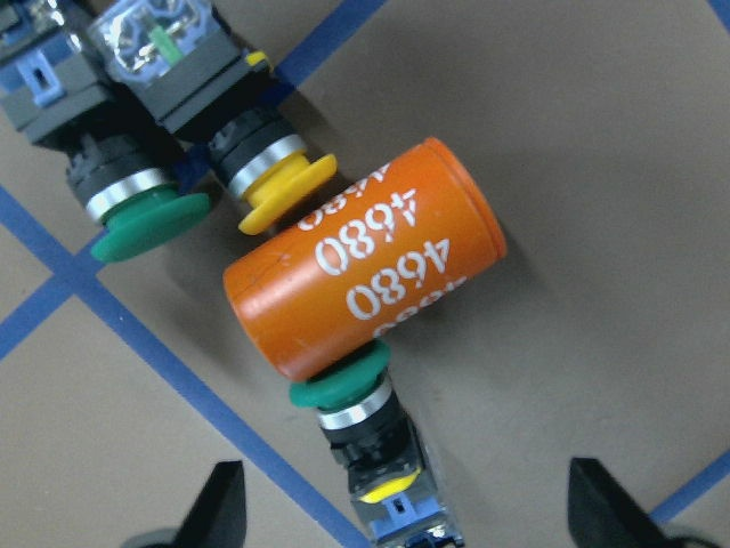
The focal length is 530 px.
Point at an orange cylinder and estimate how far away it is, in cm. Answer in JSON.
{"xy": [412, 231], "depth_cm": 15.2}
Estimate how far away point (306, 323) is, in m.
0.155
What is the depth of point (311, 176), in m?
0.162
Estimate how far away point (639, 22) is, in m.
0.187
